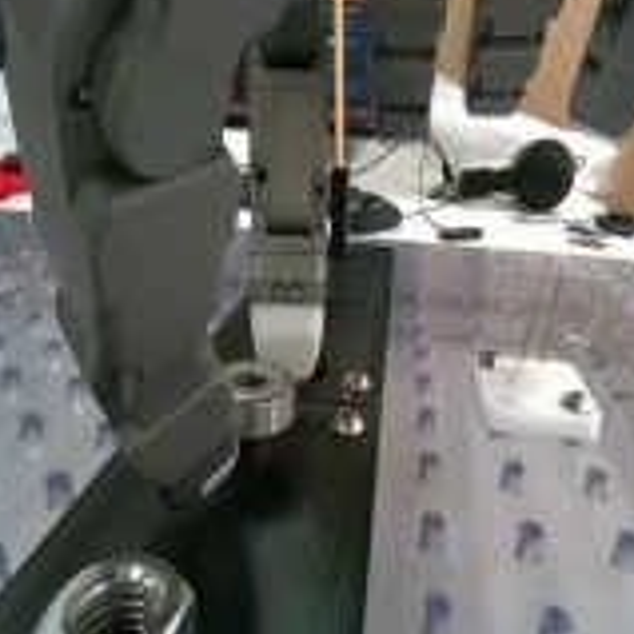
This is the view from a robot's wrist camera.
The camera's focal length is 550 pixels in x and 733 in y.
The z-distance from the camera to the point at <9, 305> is 26.0cm.
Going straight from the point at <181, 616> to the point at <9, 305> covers 22.1cm.
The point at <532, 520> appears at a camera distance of 13.5cm.
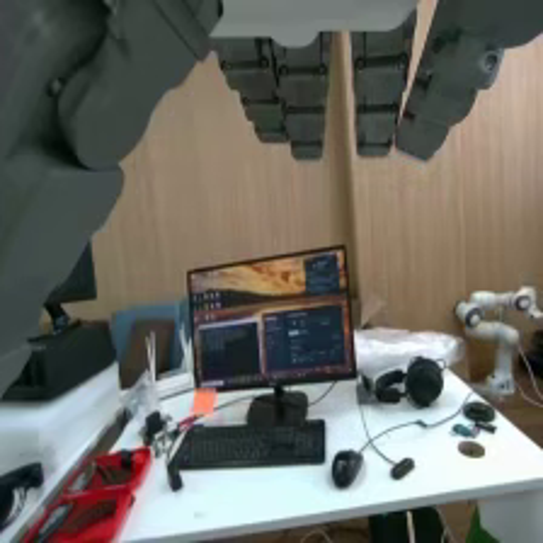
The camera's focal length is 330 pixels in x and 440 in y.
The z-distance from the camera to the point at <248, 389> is 106.9cm.
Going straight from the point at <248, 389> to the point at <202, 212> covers 180.0cm.
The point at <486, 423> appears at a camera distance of 87.7cm.
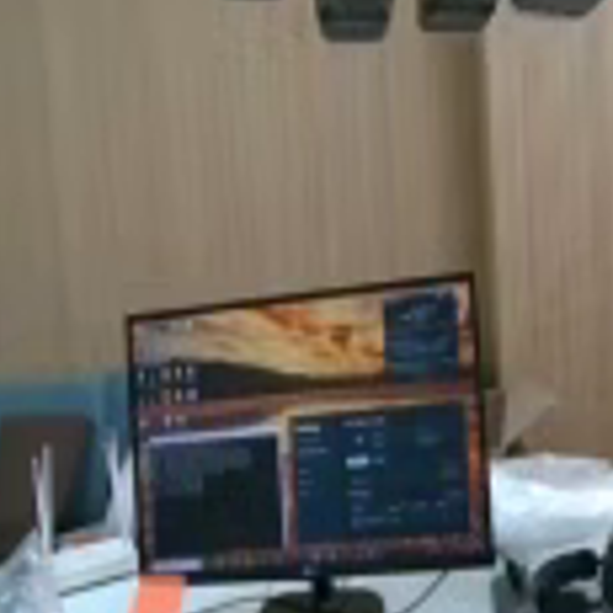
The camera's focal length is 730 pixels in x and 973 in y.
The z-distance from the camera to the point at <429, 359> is 103.8cm.
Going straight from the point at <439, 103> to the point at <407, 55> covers 17.5cm.
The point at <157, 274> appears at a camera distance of 270.0cm.
